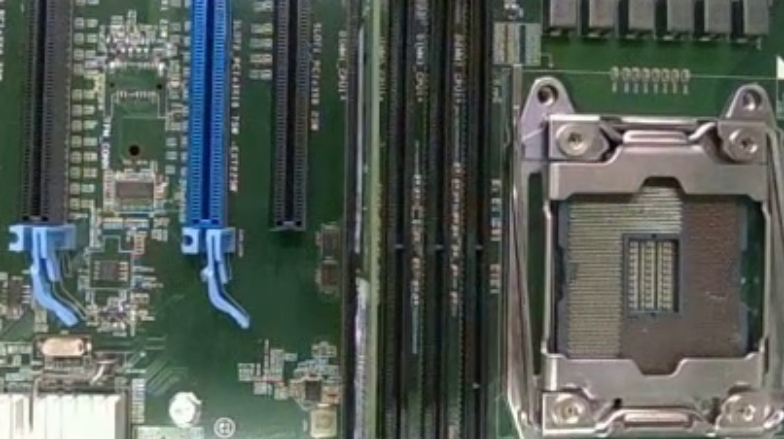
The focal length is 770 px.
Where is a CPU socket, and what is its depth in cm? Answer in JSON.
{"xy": [656, 317], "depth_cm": 20.0}
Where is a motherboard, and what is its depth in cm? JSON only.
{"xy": [246, 113], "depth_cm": 19.8}
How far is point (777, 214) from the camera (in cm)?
20.4
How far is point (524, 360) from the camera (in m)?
0.199
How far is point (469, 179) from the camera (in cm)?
19.9
